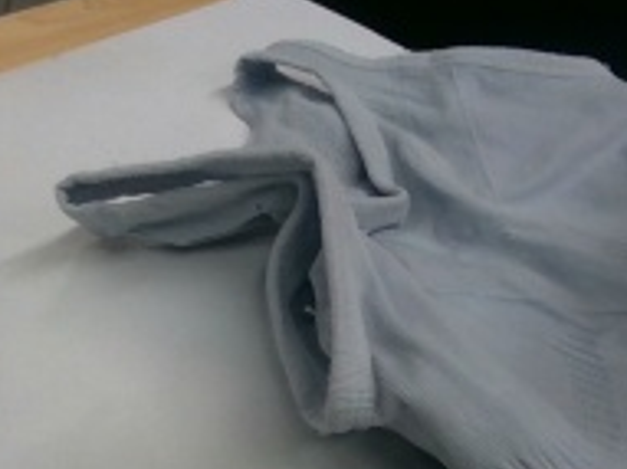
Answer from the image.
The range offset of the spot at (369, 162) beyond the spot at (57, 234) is 0.050 m.
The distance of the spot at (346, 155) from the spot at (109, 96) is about 0.143 m.
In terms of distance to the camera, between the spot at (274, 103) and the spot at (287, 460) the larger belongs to the spot at (274, 103).
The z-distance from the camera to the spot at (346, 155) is 0.367 m.
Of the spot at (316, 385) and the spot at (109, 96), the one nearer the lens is the spot at (316, 385).
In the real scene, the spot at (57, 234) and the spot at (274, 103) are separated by 0.149 m, point to point.
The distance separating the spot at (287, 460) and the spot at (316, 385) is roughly 0.029 m.
